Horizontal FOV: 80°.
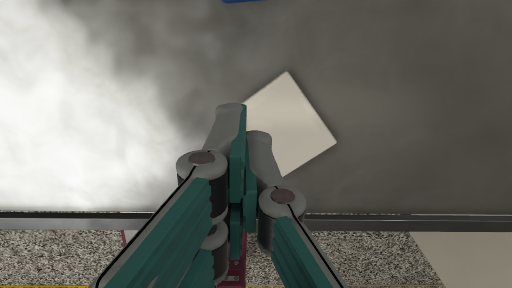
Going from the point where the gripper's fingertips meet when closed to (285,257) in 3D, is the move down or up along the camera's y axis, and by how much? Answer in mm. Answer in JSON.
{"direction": "down", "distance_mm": 22}

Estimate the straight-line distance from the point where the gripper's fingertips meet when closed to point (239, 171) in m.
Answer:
0.036

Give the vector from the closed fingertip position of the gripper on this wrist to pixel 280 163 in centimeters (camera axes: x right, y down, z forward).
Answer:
(4.1, 2.0, 32.1)

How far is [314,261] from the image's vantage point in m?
0.075

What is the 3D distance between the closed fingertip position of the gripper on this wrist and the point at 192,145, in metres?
0.324

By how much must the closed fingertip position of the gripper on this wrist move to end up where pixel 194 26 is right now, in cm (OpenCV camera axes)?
(-6.9, -15.0, 23.9)

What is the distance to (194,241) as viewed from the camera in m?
0.079

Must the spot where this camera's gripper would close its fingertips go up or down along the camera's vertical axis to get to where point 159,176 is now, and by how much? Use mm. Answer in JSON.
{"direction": "down", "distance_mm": 40}

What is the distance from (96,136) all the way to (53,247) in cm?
158.5

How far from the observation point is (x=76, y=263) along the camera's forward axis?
1.702 m

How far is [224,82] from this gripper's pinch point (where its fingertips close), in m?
0.288

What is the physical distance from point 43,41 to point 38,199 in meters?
0.248

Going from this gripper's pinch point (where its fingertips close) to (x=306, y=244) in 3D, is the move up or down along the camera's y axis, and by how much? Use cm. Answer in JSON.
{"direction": "down", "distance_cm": 1.7}

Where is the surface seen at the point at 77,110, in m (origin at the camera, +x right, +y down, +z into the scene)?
(-0.240, -0.045, 0.415)

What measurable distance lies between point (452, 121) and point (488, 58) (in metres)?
0.091

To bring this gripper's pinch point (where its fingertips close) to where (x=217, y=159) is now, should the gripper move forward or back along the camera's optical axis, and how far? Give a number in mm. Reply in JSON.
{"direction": "back", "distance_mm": 43}

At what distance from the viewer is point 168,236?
0.065m

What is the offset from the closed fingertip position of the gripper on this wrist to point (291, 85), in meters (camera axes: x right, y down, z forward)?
(0.051, -0.085, 0.268)

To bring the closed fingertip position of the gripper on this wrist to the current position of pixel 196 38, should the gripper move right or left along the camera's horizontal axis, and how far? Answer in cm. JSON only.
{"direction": "left", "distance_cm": 6.8}

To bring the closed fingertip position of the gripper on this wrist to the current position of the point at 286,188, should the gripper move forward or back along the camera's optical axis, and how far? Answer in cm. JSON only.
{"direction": "back", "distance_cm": 3.2}
